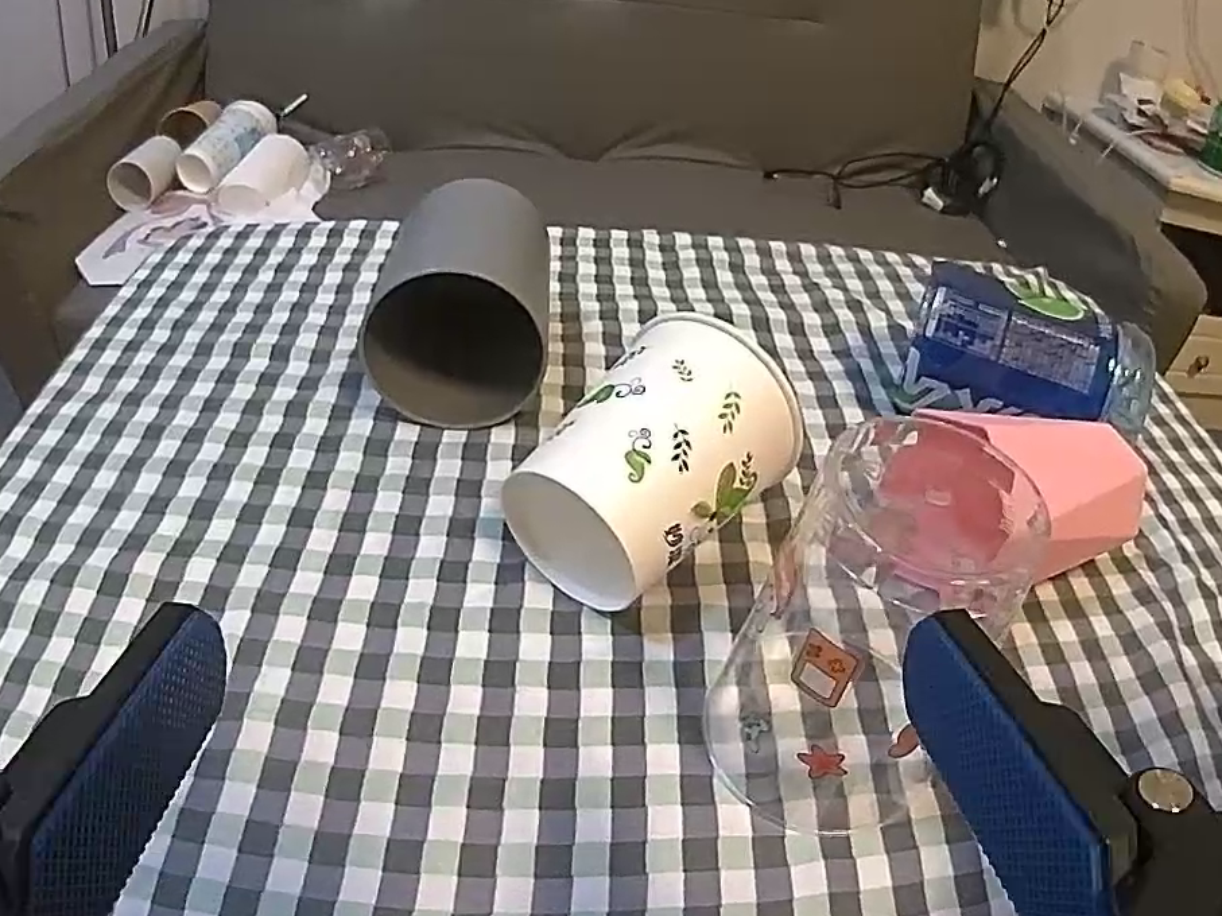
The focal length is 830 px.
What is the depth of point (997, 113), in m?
1.06
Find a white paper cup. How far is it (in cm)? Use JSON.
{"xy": [655, 461], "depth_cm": 23.5}
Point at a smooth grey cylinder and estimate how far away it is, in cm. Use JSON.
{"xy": [460, 319], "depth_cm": 37.1}
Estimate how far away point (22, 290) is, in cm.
75.6
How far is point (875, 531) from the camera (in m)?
0.16
